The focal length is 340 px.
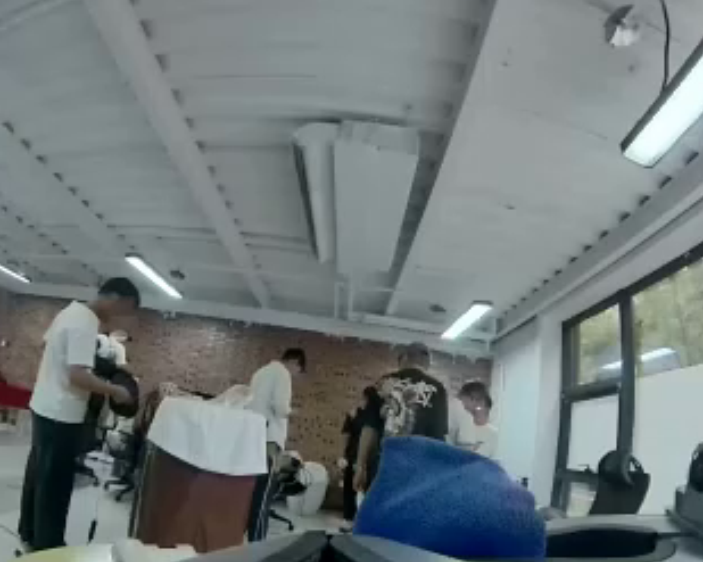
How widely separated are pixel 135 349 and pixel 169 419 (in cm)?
426.6

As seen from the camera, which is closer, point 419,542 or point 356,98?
point 419,542

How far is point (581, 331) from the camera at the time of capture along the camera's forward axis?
3.402m

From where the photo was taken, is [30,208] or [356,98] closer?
[356,98]

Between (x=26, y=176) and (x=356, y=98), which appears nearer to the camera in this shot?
(x=356, y=98)

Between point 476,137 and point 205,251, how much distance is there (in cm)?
323.7

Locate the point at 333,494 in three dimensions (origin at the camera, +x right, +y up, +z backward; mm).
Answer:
(-197, -2673, -3751)

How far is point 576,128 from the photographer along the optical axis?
1.942 meters

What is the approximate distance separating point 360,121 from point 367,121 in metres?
0.098

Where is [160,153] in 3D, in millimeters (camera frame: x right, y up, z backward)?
(-1526, 1116, -2628)

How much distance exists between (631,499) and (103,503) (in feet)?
12.522

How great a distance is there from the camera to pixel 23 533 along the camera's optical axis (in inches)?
43.93

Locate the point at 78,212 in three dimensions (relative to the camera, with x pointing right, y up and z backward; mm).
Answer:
(-3019, 935, -3308)

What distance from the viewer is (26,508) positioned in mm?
1182

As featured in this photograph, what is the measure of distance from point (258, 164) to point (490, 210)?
1.858 meters

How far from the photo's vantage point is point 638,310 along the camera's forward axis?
2652mm

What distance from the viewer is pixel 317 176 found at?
2.272 meters

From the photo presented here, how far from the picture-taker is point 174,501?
0.933 m

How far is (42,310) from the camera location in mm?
4490

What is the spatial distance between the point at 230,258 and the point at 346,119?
250.1cm

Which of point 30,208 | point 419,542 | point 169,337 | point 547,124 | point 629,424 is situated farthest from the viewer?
point 169,337

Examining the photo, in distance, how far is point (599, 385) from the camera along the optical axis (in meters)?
2.818

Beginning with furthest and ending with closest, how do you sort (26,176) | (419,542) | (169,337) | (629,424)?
(169,337) → (26,176) → (629,424) → (419,542)
